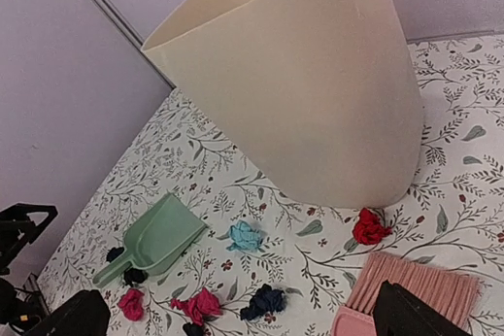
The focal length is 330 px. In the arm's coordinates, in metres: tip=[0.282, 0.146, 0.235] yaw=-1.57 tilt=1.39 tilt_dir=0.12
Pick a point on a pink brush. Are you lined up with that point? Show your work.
Pink brush: at (450, 292)
Where the gripper would land if lowered vertically: below the image
Error right in the image ≈ 0.072 m
Error up in the image ≈ 0.053 m
Image right, in the arm's axes = (cos(yaw), sin(yaw)) = (cos(-1.57), sin(-1.57)) = (0.001, -1.000)
Image up, in the arm's axes = (-sin(yaw), cos(yaw)) = (1.000, 0.001)
Move = error right × image right + error up × image up = 0.072 × (0.001, -1.000) + 0.053 × (1.000, 0.001) = (0.053, -0.072) m
Goal = tip + move = (0.282, 0.146) + (0.053, -0.072) = (0.335, 0.074) m
Distance to move = √(0.053² + (-0.072)²) = 0.089 m
Lined up (within 0.02 m)? 0.089 ≥ 0.02, so no
